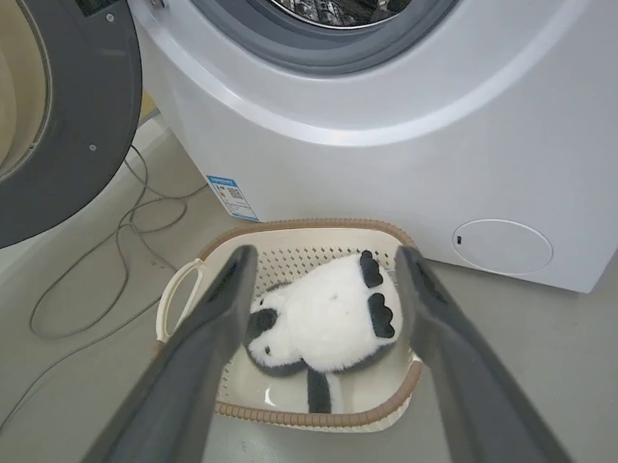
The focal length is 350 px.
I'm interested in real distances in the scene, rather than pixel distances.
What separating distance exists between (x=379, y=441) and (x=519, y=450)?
0.420 m

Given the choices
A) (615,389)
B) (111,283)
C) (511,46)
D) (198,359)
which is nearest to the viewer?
(198,359)

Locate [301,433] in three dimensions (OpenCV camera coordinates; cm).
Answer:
(-1.0, 25.9, 44.1)

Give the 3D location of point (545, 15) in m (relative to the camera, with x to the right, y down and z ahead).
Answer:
(0.175, -0.160, 0.247)

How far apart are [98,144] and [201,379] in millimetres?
466

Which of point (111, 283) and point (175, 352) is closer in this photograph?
point (175, 352)

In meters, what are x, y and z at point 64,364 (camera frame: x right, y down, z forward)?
(-0.445, 0.243, 0.630)

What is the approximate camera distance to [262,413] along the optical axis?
1.047 ft

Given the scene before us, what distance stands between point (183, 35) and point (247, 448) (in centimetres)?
52.8

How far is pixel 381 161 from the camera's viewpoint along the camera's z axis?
1.346ft

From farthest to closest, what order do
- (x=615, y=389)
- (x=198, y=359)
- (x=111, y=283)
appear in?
1. (x=111, y=283)
2. (x=615, y=389)
3. (x=198, y=359)

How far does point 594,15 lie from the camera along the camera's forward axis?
22.1 cm

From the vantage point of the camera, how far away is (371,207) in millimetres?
484

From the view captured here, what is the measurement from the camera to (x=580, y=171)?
0.306m

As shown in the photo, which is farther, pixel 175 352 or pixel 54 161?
pixel 54 161

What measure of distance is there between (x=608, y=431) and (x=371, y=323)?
27.8 cm

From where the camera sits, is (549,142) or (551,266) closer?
(549,142)

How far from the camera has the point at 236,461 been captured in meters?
0.441

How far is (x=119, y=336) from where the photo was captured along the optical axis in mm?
637

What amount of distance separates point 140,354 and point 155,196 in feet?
1.496

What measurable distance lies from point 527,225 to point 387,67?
23.3 centimetres

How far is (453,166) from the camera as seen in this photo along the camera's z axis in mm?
368

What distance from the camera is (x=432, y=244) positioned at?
19.12 inches
